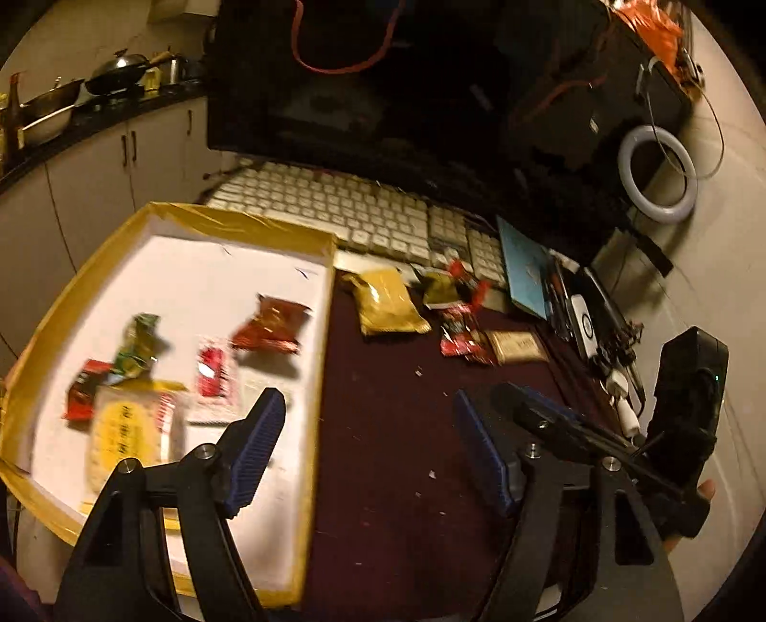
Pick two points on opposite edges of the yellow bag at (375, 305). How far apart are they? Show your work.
Physical size ~ 5.3 cm
Endpoints: (357, 313), (408, 292)
Size in pixels = sqrt((408 - 357)**2 + (313 - 292)**2) = 55 px
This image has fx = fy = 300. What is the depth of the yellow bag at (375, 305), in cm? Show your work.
Depth = focal length * physical size / size in pixels = 300 * 5.3 / 55 = 28.9 cm
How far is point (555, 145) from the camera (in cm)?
30.9
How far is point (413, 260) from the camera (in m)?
0.35
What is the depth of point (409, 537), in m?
0.15
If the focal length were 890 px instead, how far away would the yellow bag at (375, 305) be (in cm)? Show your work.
Depth = focal length * physical size / size in pixels = 890 * 5.3 / 55 = 85.8 cm
